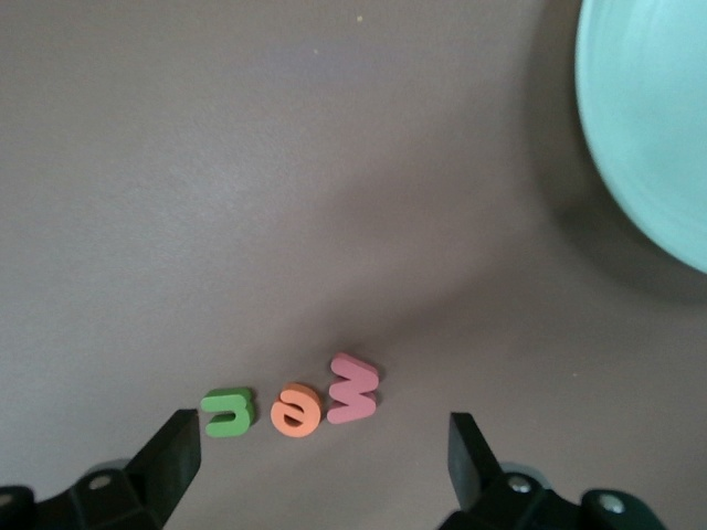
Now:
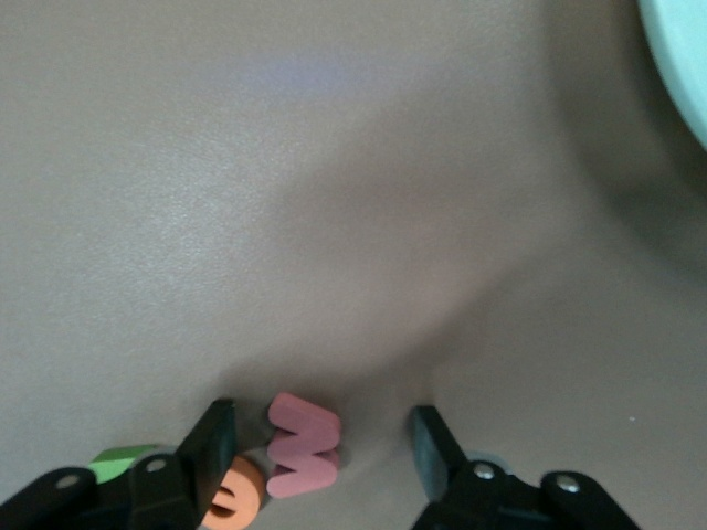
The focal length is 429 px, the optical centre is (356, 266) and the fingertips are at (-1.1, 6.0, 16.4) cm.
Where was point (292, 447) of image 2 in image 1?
[346, 388]
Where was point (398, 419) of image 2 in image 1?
[419, 370]
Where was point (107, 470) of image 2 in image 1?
[216, 403]
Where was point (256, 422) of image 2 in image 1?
[321, 370]
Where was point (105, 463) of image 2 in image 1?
[215, 398]
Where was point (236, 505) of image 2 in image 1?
[304, 418]
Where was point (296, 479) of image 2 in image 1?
[347, 411]
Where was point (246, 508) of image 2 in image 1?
[311, 421]
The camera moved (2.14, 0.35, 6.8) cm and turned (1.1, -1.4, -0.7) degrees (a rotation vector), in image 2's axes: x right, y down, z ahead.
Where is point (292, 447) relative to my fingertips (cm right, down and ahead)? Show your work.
Same point in image 1: (346, 388)
Lens distortion: small
With the camera's turn undone = (346, 388) rotated by (-1.1, 1.4, 0.7) degrees = (355, 397)
Disparity in x = 355 - 292 = 63 px
Pixels from centre = 355 - 356 = -1 px
Depth = (focal length * move right - pixels from centre * move ahead) / disparity = (429 * 2.14 - (-1) * 6.8) / 63 = (918.06 - (-6.8)) / 63 = 924.86 / 63 = 14.7 cm
Right of the camera = (x - centre x) * depth / focal length = (292 - 356) * 14.7 / 429 = -2.2 cm
Down from the camera = (y - centre y) * depth / focal length = (447 - 266) * 14.7 / 429 = 6.2 cm
Offset = (right, down, depth) - fingertips = (-2.2, 6.2, 14.7) - (-1.1, 6.0, 16.4) = (-1.1, 0.2, -1.7) cm
If I closed now, would that point be between the fingertips? yes
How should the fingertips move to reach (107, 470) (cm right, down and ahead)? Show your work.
Same point in image 1: (216, 403)
Lens distortion: small
With the camera's turn undone = (216, 403) rotated by (-1.1, 1.4, 0.7) degrees = (225, 409)
Disparity in x = 225 - 107 = 118 px
Pixels from centre = 225 - 356 = -131 px
Depth = (focal length * move right - pixels from centre * move ahead) / disparity = (429 * 2.14 - (-131) * 6.8) / 118 = (918.06 - (-890.8)) / 118 = 1808.86 / 118 = 15.3 cm
Right of the camera ~ -9.0 cm
Down from the camera ~ 7.4 cm
Offset = (right, down, depth) - fingertips = (-9.0, 7.4, 15.3) - (-1.1, 6.0, 16.4) = (-7.9, 1.4, -1.1) cm
If I closed now, would that point be between the fingertips? no
